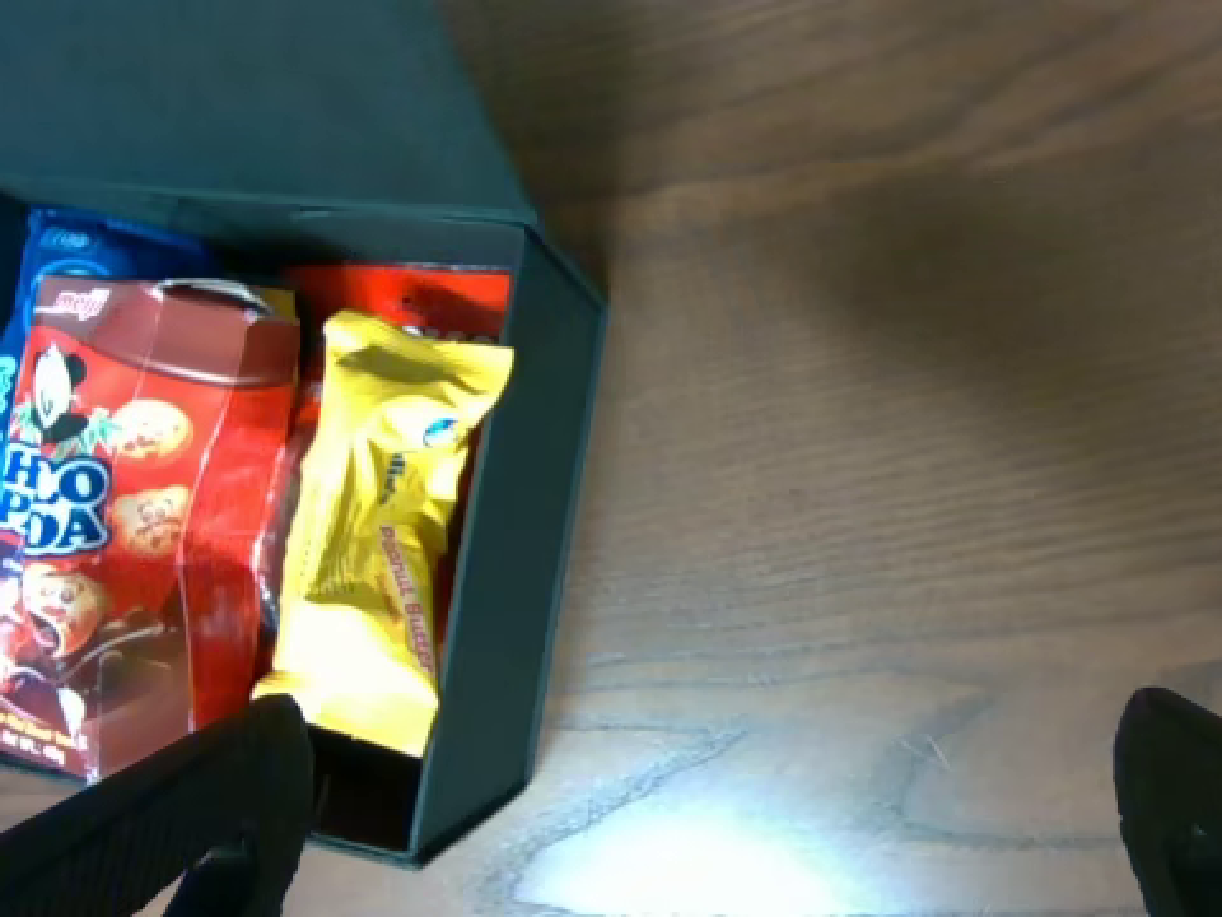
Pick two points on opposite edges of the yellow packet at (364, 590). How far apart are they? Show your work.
Real span ≈ 11.3 cm
Endpoints: (334, 730), (419, 337)
Span in the image = sqrt((419 - 334)^2 + (730 - 337)^2) = 402 px
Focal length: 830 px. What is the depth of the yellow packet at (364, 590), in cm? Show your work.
Depth = focal length * real span / span in the image = 830 * 11.3 / 402 = 23.3 cm
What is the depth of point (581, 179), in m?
0.321
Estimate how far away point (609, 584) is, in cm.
30.1
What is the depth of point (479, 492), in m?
0.223
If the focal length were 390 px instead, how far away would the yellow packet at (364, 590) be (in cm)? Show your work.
Depth = focal length * real span / span in the image = 390 * 11.3 / 402 = 11.0 cm
